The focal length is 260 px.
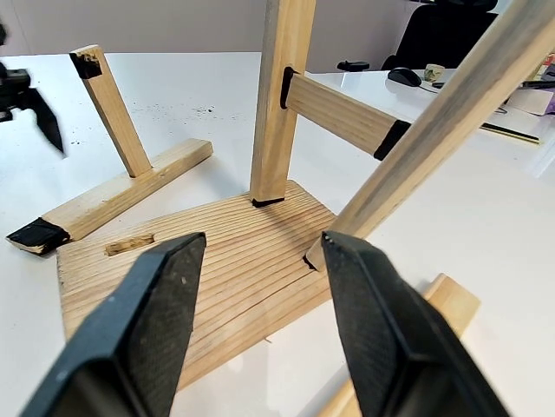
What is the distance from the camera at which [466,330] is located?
0.676ft

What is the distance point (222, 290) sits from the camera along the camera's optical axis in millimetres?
187

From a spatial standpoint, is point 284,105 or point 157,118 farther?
point 157,118

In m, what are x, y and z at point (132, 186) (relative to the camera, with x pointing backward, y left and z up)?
(-0.265, 0.142, 0.037)

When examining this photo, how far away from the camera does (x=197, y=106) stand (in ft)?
1.57

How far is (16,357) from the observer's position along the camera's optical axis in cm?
15.9

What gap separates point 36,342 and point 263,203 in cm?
19.6

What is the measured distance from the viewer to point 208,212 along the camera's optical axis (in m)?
0.25

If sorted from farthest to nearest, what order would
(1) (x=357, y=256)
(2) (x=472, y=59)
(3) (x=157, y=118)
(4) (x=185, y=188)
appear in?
1. (3) (x=157, y=118)
2. (4) (x=185, y=188)
3. (2) (x=472, y=59)
4. (1) (x=357, y=256)

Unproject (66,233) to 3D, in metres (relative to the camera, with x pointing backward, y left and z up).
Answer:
(-0.219, 0.173, -0.008)

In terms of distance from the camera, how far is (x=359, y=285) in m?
0.07

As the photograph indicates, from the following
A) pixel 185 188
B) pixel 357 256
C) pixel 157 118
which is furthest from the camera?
pixel 157 118

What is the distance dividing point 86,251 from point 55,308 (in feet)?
0.14

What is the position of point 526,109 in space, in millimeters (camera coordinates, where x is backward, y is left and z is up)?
(-695, -677, 305)

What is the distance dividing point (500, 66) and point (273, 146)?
0.16 meters

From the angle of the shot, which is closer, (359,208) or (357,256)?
(357,256)

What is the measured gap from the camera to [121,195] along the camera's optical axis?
0.840ft

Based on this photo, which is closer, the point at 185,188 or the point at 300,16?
the point at 300,16

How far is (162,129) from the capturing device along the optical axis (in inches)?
15.80

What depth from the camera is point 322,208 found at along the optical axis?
272 millimetres

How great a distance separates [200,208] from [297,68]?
5.70 inches

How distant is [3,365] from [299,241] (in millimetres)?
214

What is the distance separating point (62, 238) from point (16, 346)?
8.7 cm
